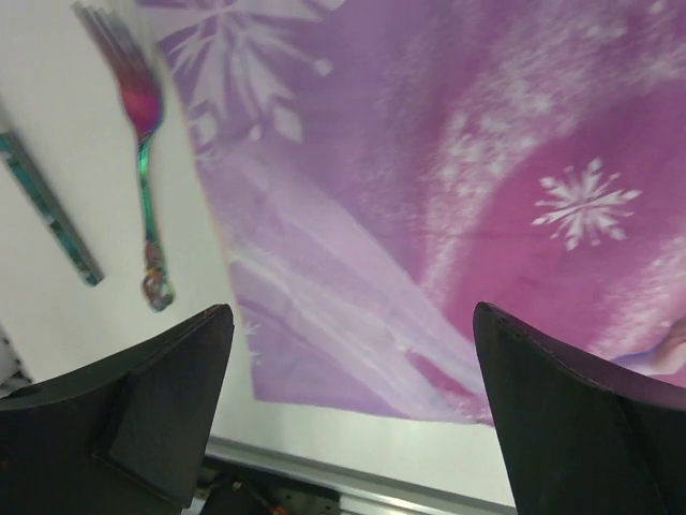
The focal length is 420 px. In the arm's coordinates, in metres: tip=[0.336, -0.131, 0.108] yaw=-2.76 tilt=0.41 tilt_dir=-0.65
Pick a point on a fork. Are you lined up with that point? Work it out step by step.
Fork: pixel (142, 96)
Spot straight below the gripper: (390, 211)
Gap right in the image ≈ -0.141 m
Gap up in the image ≈ 0.057 m
Image right, in the arm's axes = (cos(yaw), sin(yaw)) = (cos(-2.76), sin(-2.76)) = (-0.928, -0.372)
Image up, in the arm's axes = (-sin(yaw), cos(yaw)) = (0.372, -0.928)
Move = gap right × image right + gap up × image up = -0.141 × (-0.928, -0.372) + 0.057 × (0.372, -0.928) = (0.152, 0.000) m
Target = tip + move = (0.336, -0.131) + (0.152, 0.000) = (0.488, -0.131) m
Length of the move = √(0.152² + 0.000²) = 0.152 m
Lined up (within 0.02 m)? 0.152 ≥ 0.02, so no
